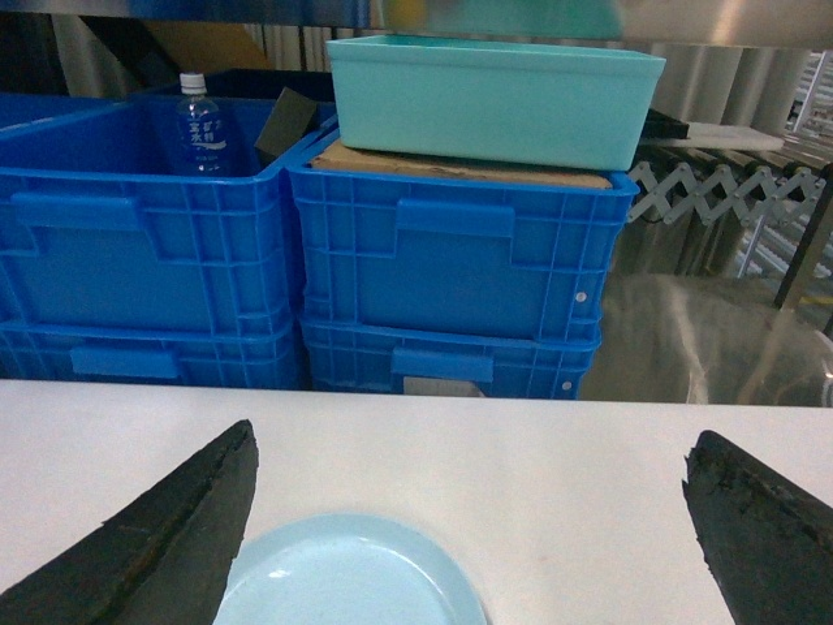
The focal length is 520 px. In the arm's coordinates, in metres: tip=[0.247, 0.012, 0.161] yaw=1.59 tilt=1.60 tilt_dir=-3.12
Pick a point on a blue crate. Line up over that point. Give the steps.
Blue crate: at (461, 257)
Where the gripper would land: below the picture
Offset right in the picture ~ 0.022 m
Offset up in the picture ~ 0.385 m
Picture right, in the arm's axes = (cos(yaw), sin(yaw)) = (cos(1.59), sin(1.59)) = (-0.019, 1.000)
Picture up, in the arm's axes = (-sin(yaw), cos(yaw)) = (-1.000, -0.019)
Move = offset right * picture right + offset up * picture up = 0.022 * (-0.019, 1.000) + 0.385 * (-1.000, -0.019) = (-0.385, 0.015) m
New position = tip + move = (0.247, 0.012) + (-0.385, 0.015) = (-0.138, 0.027) m
Distance to move = sqrt((-0.385)**2 + 0.015**2) = 0.385 m
Lined up before moving (within 0.02 m)? 0.385 >= 0.02, so no
